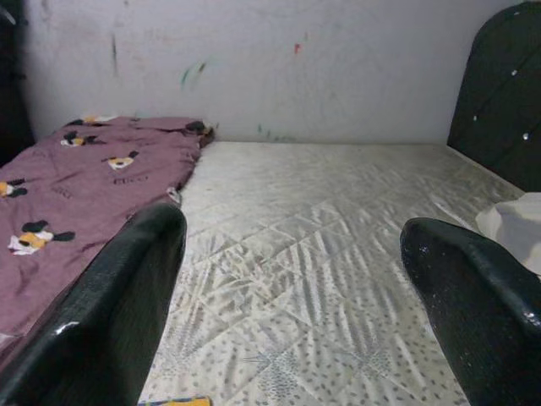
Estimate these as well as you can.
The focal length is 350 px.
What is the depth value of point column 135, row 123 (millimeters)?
1418 millimetres from the camera.
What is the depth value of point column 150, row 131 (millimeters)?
1382 millimetres from the camera.
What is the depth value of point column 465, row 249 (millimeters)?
74 millimetres from the camera.
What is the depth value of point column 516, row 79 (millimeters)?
1156 millimetres from the camera.
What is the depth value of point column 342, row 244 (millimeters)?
820 millimetres from the camera.
